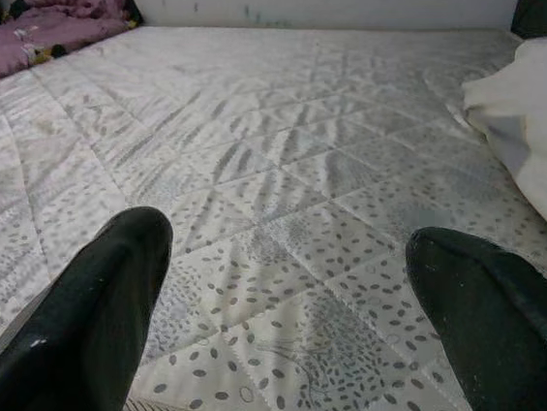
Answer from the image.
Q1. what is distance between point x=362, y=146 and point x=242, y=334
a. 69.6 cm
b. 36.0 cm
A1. b

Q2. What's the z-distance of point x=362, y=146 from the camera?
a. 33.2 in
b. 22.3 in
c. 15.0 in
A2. b

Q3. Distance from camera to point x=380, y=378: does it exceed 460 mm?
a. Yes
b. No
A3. b

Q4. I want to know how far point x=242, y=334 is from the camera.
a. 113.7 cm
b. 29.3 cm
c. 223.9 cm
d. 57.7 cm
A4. b

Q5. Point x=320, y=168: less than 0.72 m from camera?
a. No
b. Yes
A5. b

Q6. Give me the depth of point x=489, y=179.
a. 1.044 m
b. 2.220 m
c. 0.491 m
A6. c

